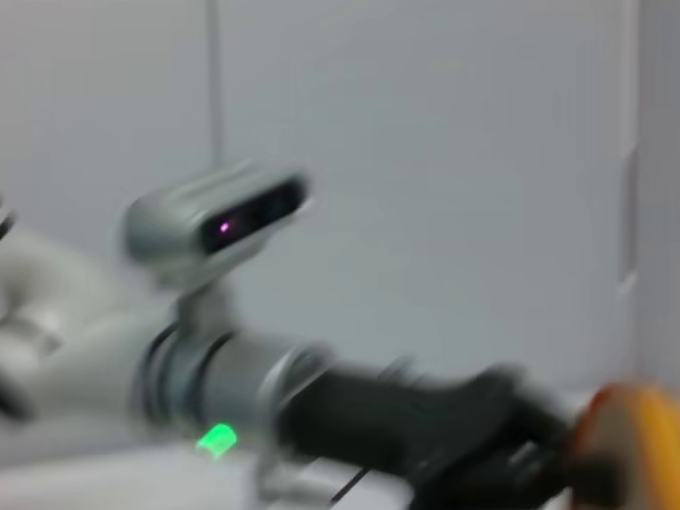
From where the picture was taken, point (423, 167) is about 0.873 m away.
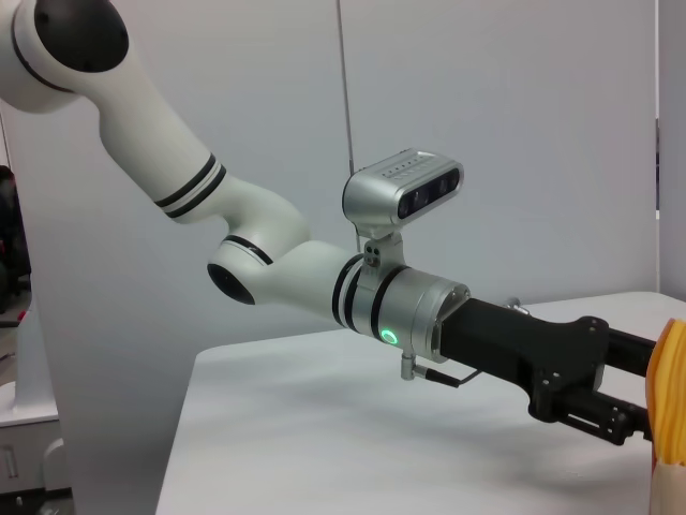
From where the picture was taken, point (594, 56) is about 0.821 m away.
